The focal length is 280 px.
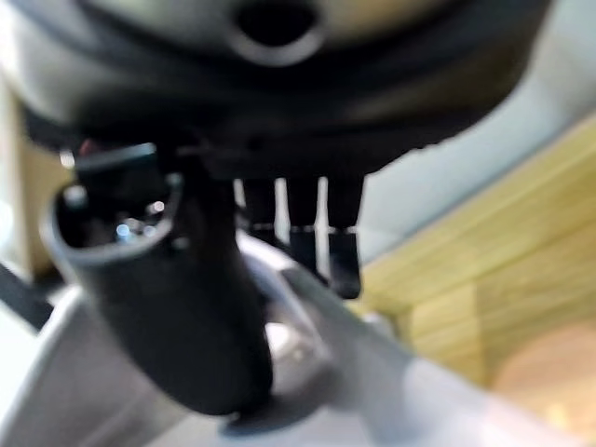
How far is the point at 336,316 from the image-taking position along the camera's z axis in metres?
0.088

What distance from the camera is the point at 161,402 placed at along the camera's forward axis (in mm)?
94

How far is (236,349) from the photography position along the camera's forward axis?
0.238ft

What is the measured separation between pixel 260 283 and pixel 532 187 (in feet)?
0.843

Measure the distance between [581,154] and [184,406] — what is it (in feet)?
0.974

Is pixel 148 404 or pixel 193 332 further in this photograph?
pixel 148 404

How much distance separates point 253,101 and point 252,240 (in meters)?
0.083

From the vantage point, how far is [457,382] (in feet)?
0.224

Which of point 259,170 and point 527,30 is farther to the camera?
point 259,170

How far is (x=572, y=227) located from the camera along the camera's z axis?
0.762 feet

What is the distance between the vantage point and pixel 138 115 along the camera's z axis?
50mm

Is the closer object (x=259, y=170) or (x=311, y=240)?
(x=259, y=170)

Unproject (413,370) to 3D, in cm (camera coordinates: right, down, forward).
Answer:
(2.9, 3.5, 7.1)

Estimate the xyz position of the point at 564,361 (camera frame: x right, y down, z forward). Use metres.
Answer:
(0.181, 0.089, 0.190)

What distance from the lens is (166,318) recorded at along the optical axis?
0.196ft

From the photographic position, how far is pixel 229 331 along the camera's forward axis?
69 millimetres

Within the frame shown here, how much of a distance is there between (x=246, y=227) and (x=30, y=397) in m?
0.091
